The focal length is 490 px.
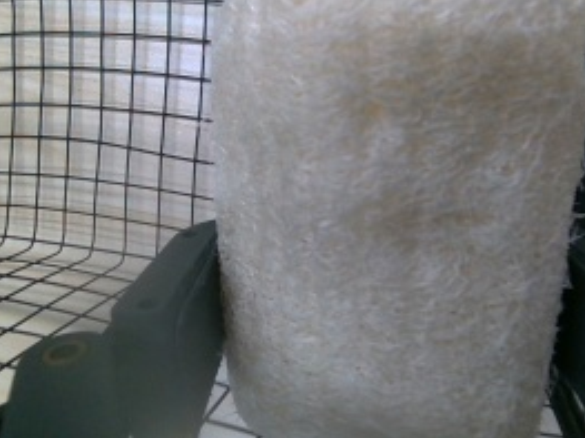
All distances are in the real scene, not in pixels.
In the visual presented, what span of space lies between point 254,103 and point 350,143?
0.01 meters

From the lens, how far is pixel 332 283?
0.07 metres

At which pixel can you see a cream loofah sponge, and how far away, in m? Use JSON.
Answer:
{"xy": [401, 212], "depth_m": 0.062}

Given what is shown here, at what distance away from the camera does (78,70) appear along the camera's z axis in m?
0.18

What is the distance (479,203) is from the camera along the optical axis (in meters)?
0.06

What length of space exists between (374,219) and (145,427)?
0.151 ft

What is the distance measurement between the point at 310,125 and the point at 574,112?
3.5cm

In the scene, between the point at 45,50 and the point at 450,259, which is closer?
the point at 450,259

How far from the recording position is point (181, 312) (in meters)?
0.07

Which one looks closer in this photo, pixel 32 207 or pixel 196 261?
pixel 196 261

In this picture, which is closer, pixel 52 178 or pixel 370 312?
pixel 370 312

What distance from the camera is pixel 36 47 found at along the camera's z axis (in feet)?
0.60

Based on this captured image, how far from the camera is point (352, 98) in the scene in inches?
2.31

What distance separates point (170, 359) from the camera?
70 mm

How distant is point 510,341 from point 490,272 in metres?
0.01

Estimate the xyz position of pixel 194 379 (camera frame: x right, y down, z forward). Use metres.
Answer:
(-0.015, 0.025, 0.077)

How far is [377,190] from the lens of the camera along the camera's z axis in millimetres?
61

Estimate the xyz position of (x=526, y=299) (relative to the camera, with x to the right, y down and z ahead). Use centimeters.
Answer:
(3.3, 1.1, 6.5)
